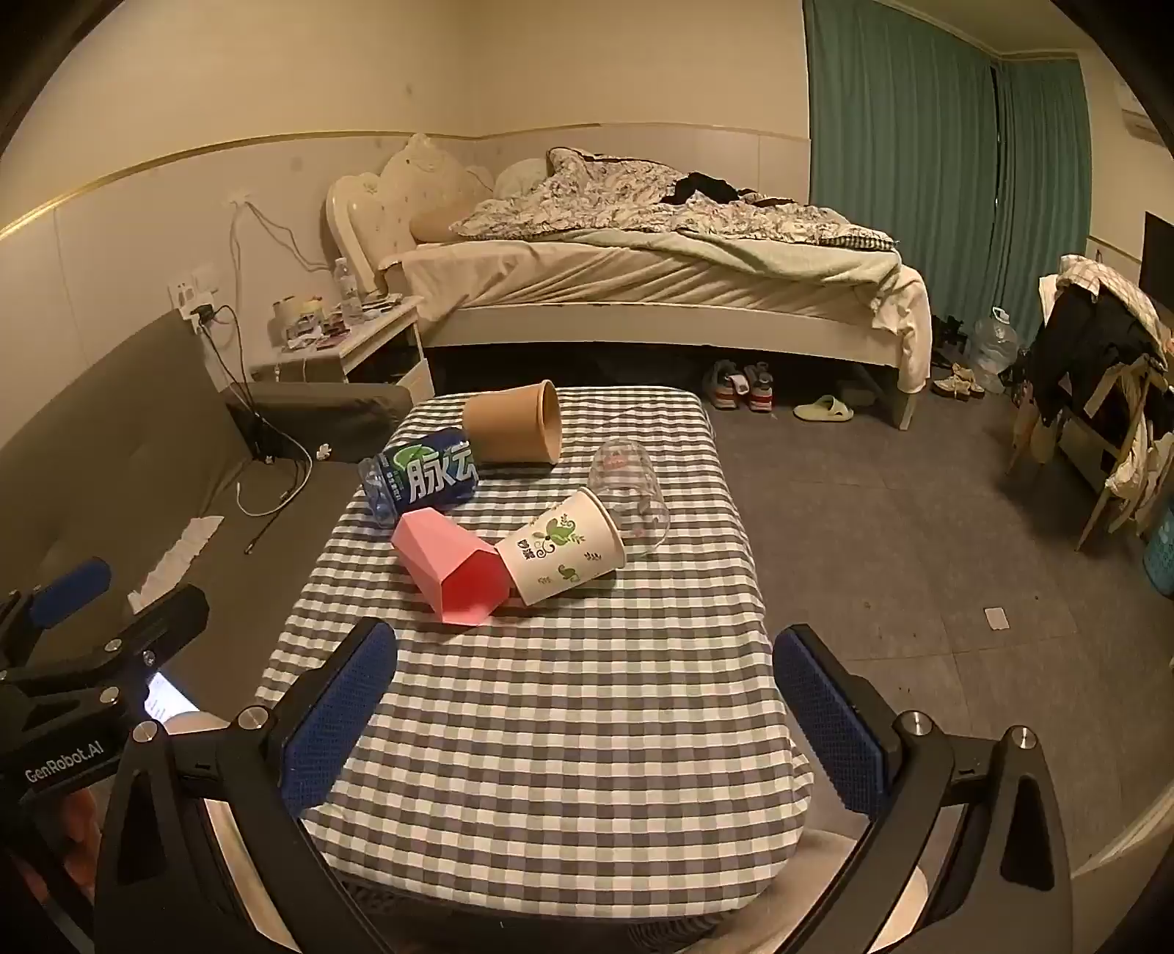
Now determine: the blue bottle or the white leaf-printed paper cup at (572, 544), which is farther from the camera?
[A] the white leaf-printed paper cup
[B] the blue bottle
B
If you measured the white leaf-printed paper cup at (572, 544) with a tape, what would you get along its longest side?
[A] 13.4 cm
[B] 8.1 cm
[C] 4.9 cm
B
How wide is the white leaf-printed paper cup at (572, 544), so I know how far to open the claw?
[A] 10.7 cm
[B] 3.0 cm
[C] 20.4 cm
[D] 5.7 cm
D
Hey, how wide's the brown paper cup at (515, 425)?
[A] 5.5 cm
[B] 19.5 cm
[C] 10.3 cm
C
